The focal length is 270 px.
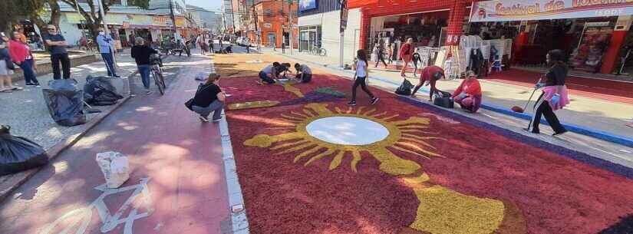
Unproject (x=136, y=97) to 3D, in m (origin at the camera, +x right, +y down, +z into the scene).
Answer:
(-5.29, -0.59, 7.82)

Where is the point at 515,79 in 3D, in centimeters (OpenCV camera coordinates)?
(786, -149, 1055)

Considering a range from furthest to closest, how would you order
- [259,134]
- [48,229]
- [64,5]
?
1. [64,5]
2. [259,134]
3. [48,229]

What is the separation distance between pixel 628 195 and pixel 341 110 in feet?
15.6

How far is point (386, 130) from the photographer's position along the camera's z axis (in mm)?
5285

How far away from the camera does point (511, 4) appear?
376 inches

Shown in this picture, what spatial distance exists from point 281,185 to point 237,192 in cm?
53

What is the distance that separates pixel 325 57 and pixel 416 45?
793 centimetres

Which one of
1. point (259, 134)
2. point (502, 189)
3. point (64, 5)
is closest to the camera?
point (502, 189)

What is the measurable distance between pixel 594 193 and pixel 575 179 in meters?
0.35

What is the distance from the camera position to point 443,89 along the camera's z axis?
9203 mm

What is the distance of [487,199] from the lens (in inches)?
122

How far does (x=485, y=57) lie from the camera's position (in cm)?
1142

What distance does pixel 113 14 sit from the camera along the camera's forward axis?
29.3m

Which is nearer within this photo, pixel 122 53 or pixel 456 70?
pixel 456 70

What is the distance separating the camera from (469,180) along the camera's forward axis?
11.5 feet

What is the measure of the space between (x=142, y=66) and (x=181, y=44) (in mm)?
16335

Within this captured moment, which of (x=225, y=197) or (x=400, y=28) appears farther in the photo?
(x=400, y=28)

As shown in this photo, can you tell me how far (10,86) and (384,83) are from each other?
12.0 meters

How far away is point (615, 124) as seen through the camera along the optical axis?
217 inches

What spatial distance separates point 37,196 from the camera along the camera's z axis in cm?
312

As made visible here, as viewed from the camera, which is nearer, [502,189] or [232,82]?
[502,189]

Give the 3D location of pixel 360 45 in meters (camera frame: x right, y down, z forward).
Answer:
(2.86, -4.66, 17.44)
